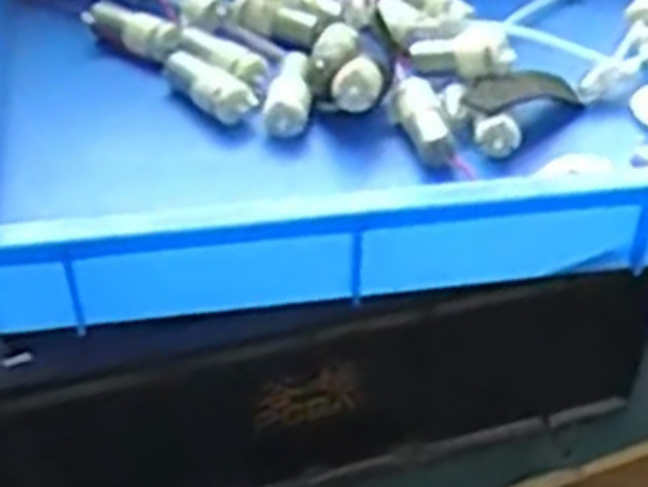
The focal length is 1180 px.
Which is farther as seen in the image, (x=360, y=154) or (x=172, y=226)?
(x=360, y=154)

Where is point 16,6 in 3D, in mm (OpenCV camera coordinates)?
(-216, -169, 873)

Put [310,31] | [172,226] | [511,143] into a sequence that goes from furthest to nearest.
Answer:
[310,31]
[511,143]
[172,226]

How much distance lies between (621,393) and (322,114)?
279mm

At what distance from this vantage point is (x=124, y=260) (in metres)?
0.586

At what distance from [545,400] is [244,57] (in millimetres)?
303

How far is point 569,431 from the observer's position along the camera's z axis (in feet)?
2.639

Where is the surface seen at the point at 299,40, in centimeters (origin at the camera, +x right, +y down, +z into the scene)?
(-1.5, -13.7, 80.5)

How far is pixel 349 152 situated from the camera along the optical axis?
0.759 metres

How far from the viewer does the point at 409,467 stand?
768 millimetres

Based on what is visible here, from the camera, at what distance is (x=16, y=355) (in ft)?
2.164

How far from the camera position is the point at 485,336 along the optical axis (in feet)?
2.337

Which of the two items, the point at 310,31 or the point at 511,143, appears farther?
the point at 310,31

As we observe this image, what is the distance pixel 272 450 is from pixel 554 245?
0.248 meters

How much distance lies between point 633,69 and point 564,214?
224mm

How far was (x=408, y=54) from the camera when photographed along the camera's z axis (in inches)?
30.16

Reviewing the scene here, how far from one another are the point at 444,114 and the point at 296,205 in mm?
173

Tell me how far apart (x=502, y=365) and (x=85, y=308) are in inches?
10.57

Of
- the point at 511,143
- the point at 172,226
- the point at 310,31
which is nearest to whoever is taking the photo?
the point at 172,226

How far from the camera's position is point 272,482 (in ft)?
2.509

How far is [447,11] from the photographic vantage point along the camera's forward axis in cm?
77.6

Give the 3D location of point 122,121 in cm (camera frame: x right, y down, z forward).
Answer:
(-12.8, -7.9, 78.7)

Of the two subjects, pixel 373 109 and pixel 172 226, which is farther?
pixel 373 109
